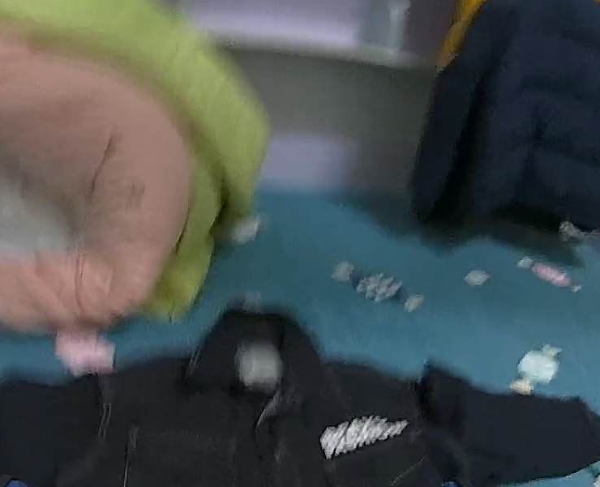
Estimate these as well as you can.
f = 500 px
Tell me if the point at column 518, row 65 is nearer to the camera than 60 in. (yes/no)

yes

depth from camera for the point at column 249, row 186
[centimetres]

87.3

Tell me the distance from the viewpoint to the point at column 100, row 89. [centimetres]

61.2

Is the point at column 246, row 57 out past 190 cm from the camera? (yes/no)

no

